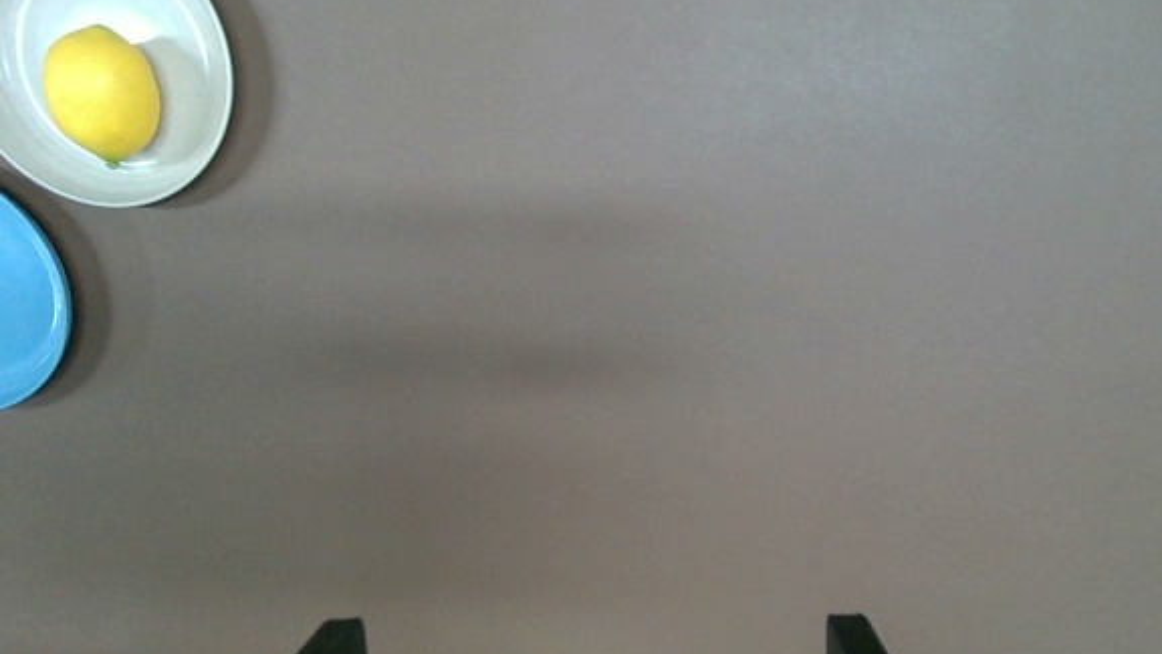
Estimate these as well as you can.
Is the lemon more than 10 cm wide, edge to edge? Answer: No
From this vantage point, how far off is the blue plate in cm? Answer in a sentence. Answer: Relative to the camera, the blue plate sits at a depth of 57.7 cm.
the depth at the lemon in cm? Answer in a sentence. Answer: Relative to the camera, the lemon sits at a depth of 50.8 cm.
